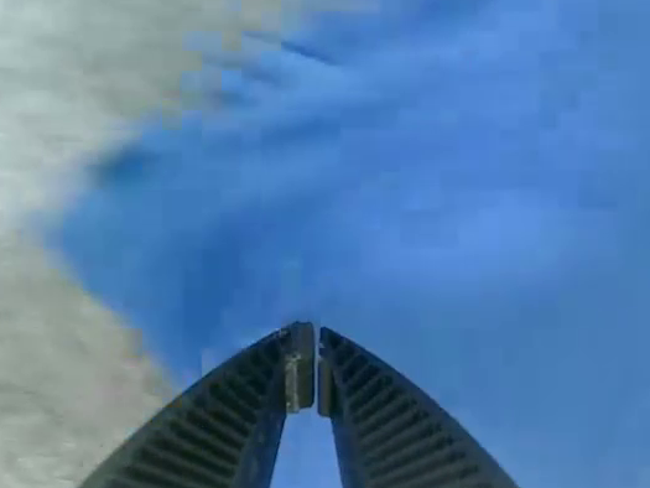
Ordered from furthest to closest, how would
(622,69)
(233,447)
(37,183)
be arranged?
1. (37,183)
2. (622,69)
3. (233,447)

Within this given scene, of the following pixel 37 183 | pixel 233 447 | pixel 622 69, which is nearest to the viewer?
pixel 233 447

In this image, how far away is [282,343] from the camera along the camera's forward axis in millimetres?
124

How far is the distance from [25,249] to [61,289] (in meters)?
0.01

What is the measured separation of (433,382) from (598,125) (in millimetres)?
82

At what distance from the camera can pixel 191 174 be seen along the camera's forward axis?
5.46 inches

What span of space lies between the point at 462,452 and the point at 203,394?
0.05m

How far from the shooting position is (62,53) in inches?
5.17

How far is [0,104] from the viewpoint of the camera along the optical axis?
137 mm

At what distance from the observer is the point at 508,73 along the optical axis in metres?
0.12

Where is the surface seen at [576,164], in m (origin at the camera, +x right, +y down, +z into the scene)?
(0.061, -0.019, 0.133)

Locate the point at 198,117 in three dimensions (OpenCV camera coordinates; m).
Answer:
(-0.030, -0.030, 0.136)

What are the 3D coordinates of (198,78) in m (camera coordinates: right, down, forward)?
(-0.029, -0.038, 0.132)

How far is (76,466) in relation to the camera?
0.19 m

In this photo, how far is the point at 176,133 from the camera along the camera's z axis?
13.8cm

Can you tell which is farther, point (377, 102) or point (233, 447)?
point (377, 102)

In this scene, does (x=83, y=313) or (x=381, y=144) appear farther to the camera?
(x=83, y=313)

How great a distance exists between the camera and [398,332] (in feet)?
0.50

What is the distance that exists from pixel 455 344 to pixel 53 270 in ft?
0.37

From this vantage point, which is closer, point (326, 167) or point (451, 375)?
point (326, 167)

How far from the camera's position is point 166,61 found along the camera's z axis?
13.1 cm

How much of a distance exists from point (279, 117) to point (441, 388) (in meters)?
0.09

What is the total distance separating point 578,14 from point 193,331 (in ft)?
0.41
